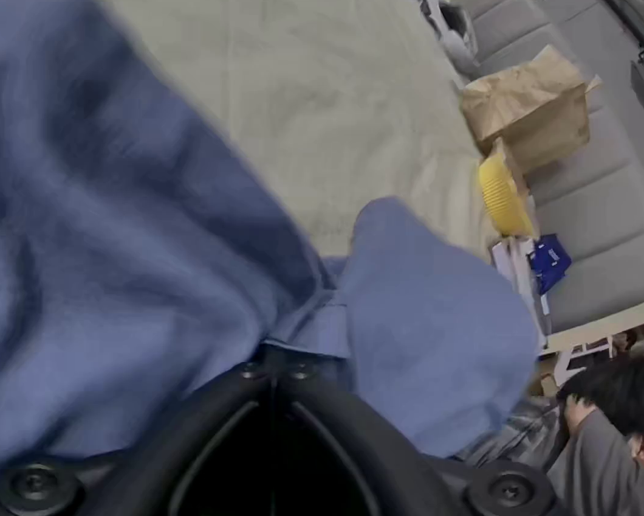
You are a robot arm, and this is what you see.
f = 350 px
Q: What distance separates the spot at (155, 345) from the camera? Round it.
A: The depth is 0.09 m.
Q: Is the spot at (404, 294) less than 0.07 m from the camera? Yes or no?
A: No
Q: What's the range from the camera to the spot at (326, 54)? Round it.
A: Approximately 0.25 m.
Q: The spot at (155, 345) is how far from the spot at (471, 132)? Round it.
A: Straight line: 0.68 m.
